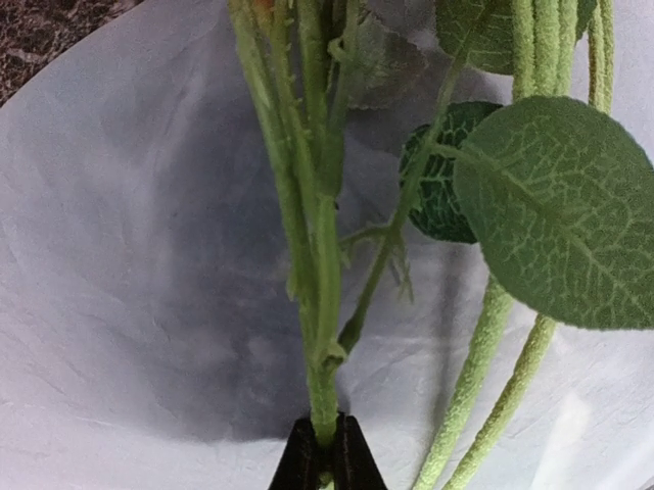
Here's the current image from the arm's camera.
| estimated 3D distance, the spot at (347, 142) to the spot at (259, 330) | 47 mm |
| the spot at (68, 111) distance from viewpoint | 60 mm |
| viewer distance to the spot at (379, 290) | 82 mm |
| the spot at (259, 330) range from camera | 81 mm |
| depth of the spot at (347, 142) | 70 mm |
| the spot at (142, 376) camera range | 80 mm |
